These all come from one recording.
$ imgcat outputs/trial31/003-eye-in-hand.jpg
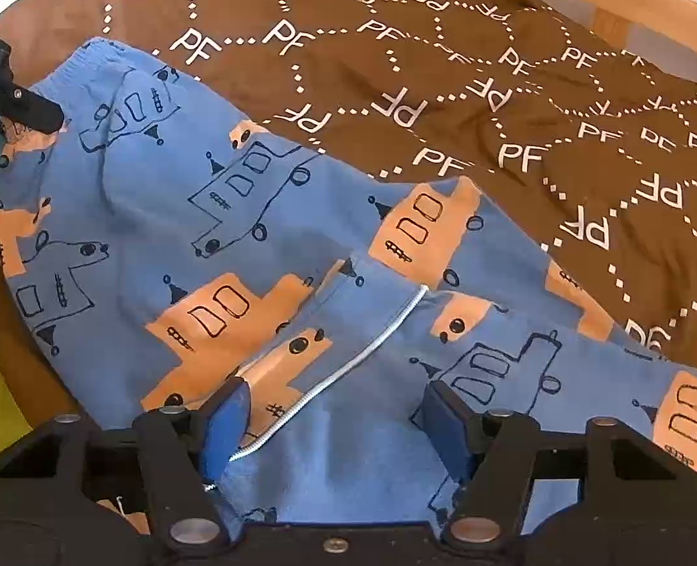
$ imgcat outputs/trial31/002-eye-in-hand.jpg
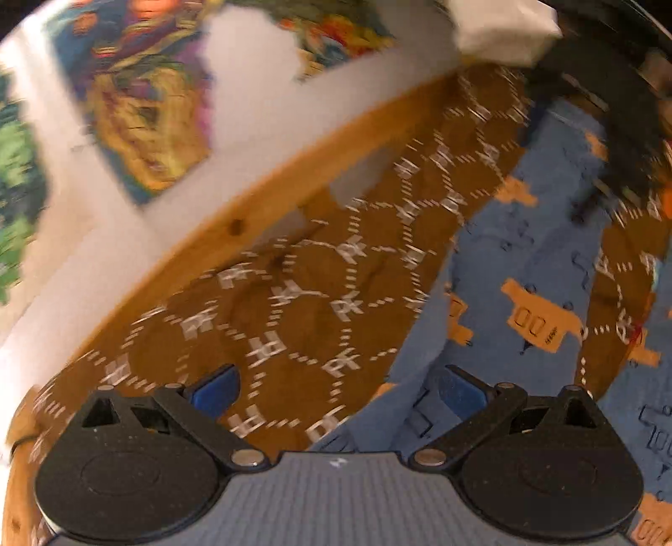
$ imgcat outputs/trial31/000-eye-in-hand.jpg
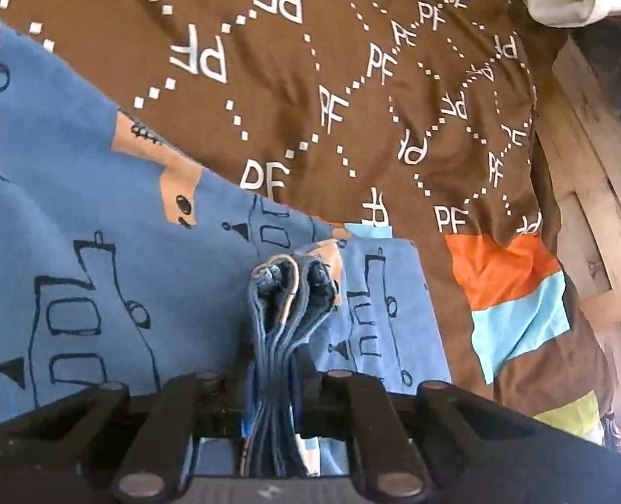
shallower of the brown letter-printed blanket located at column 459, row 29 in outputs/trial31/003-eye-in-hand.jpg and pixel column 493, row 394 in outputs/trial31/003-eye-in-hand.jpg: pixel column 493, row 394 in outputs/trial31/003-eye-in-hand.jpg
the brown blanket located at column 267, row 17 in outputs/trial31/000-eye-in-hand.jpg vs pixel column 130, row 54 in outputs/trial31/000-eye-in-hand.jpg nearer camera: pixel column 130, row 54 in outputs/trial31/000-eye-in-hand.jpg
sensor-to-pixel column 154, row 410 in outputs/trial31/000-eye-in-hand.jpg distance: 8.2 cm
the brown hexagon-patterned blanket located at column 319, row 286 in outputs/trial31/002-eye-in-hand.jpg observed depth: 32.0 cm
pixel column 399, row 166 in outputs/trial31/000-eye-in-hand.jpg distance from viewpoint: 32.4 cm
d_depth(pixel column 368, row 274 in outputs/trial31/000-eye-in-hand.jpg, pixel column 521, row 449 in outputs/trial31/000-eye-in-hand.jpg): 16.8 cm
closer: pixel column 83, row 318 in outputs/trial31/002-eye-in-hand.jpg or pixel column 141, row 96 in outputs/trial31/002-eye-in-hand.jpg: pixel column 141, row 96 in outputs/trial31/002-eye-in-hand.jpg
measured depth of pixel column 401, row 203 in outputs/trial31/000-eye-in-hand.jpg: 31.6 cm
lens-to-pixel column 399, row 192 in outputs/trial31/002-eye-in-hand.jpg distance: 38.7 cm
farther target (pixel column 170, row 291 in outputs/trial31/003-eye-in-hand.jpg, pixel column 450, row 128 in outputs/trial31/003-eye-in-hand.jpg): pixel column 450, row 128 in outputs/trial31/003-eye-in-hand.jpg
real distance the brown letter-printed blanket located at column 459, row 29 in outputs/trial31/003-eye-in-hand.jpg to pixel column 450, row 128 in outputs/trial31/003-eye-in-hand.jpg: 14.4 cm
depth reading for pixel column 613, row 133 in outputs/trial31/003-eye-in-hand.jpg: 31.2 cm
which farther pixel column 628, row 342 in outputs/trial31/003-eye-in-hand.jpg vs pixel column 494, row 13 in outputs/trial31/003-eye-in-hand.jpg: pixel column 494, row 13 in outputs/trial31/003-eye-in-hand.jpg
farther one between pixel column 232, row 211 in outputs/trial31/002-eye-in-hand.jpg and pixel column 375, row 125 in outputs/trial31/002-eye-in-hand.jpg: pixel column 375, row 125 in outputs/trial31/002-eye-in-hand.jpg
